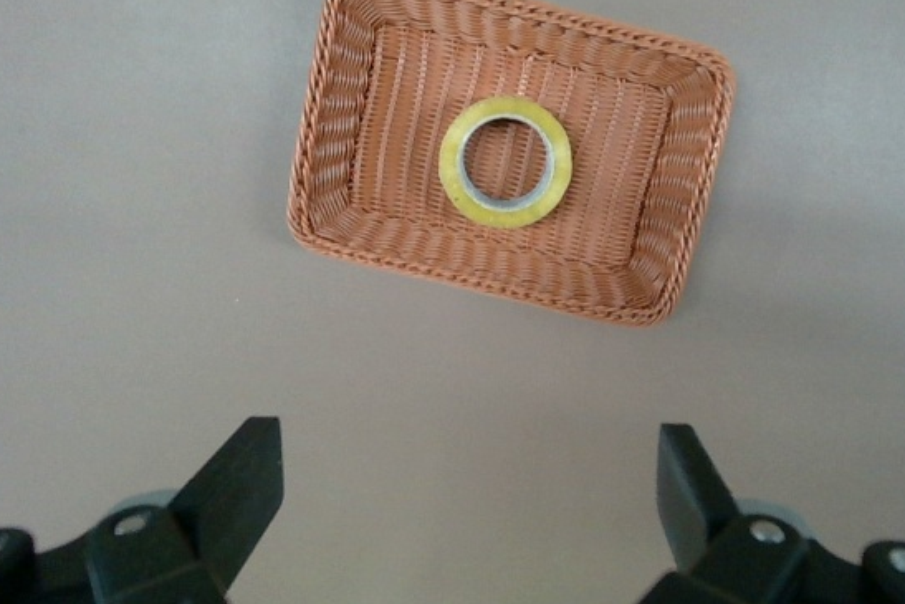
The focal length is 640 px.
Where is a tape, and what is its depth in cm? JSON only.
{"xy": [515, 212], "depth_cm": 55.0}
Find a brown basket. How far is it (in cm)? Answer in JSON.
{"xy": [416, 43], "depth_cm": 57.6}
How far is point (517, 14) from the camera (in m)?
0.522
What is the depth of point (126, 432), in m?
0.633
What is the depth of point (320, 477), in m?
0.644
